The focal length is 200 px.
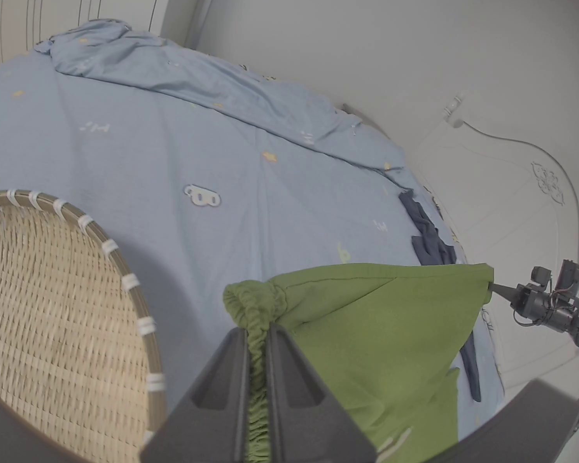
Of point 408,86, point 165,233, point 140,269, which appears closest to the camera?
point 140,269

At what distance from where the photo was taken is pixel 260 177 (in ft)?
1.092

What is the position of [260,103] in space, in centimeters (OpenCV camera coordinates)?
(-6.5, -32.6, 45.5)

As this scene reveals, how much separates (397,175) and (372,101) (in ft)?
3.427

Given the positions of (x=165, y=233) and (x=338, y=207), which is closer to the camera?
(x=165, y=233)

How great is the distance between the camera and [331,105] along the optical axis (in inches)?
27.93

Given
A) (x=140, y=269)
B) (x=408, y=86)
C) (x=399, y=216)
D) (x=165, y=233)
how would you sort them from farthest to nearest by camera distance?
(x=408, y=86) → (x=399, y=216) → (x=165, y=233) → (x=140, y=269)

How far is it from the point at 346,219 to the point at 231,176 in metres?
0.240

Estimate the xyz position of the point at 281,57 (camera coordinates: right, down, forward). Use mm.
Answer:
(-11, -1144, 1066)

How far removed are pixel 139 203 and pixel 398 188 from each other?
0.838 m

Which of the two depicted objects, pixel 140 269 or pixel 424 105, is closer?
pixel 140 269

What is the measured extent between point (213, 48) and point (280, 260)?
1466 mm

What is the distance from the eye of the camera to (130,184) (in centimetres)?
19.6

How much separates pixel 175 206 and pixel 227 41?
1.391 metres

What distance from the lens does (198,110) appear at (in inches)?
14.22

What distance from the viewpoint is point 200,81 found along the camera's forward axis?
37.9cm

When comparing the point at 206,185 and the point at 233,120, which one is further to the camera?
the point at 233,120

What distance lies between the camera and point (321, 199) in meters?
0.397

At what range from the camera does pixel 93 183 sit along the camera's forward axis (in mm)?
166

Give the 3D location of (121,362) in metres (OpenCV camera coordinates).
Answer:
(-0.121, 0.101, 0.101)

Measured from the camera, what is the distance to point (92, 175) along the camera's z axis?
0.557 ft

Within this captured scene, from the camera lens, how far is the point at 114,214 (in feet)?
0.551

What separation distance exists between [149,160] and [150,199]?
74 mm
